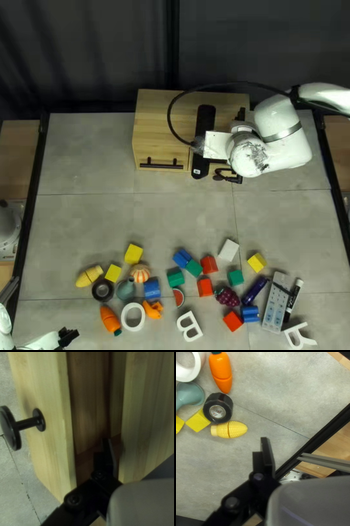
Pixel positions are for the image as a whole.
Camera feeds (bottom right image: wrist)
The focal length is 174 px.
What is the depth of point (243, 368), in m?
0.309
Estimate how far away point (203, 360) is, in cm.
28.4
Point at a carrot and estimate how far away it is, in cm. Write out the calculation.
Location: (221, 373)
Endpoints: (211, 374), (231, 370)
Size in the image = sqrt((231 - 211)^2 + (374 - 370)^2) = 20 px
Actual size ≈ 3.3 cm
Distance = focal length * actual size / size in the image = 174 * 3.3 / 20 = 28.7 cm
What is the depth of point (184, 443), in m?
0.447
